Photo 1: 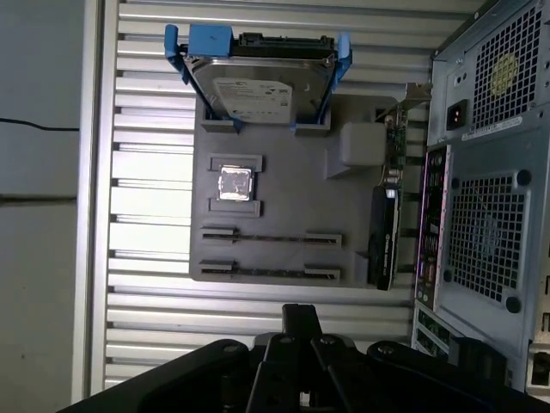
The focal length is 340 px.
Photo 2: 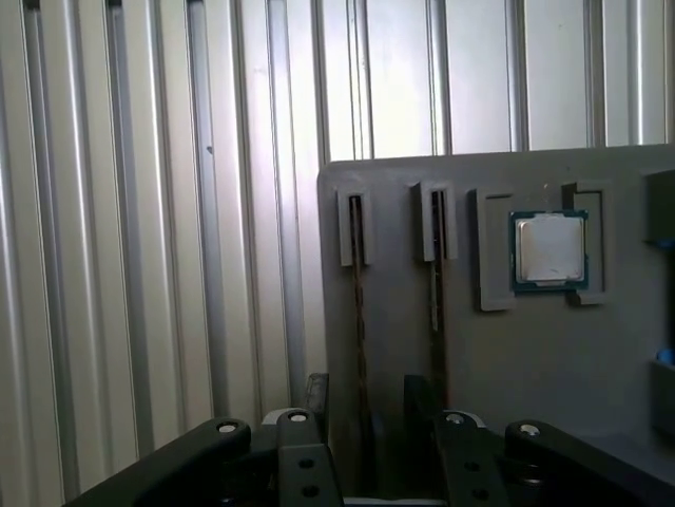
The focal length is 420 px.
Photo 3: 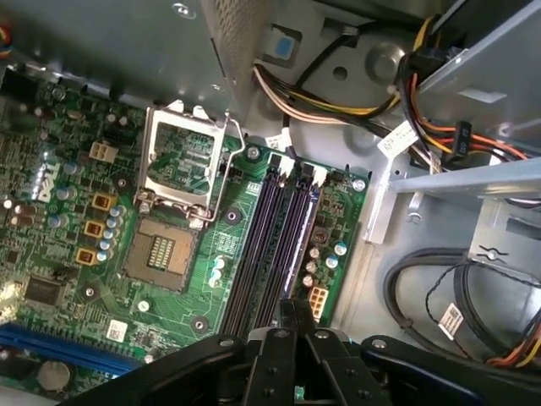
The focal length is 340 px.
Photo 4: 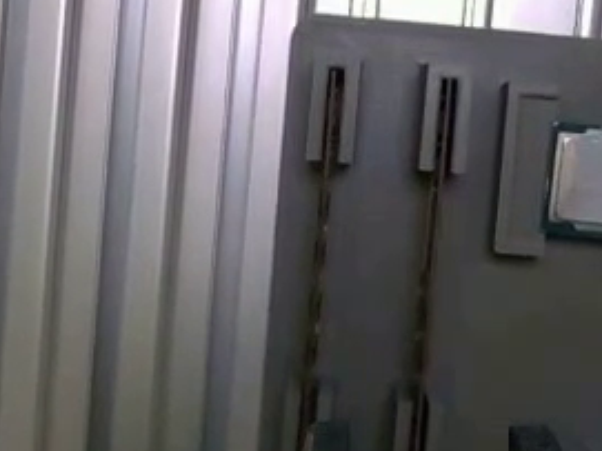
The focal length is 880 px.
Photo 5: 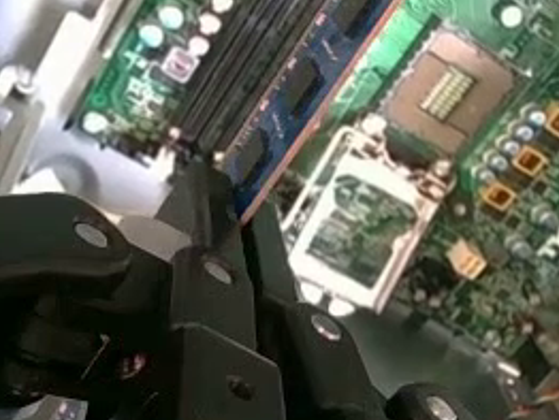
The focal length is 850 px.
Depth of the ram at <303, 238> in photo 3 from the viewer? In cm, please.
19.5
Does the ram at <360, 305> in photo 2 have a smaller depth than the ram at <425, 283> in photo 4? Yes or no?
yes
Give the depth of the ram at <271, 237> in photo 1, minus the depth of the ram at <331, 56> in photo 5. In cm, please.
20.8
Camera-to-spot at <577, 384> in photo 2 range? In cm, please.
20.6
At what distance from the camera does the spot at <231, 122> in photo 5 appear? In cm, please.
32.4
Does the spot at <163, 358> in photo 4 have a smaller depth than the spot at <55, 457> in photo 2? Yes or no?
no
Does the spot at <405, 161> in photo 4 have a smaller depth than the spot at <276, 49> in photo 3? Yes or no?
no
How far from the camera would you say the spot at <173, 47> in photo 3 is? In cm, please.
11.8
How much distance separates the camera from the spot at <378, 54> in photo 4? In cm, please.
29.2
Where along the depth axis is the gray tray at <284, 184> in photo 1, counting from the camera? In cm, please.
36.0
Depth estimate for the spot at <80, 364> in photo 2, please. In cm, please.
21.1
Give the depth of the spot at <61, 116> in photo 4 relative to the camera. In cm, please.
30.8
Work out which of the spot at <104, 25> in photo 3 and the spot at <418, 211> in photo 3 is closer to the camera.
spot at <104, 25> in photo 3
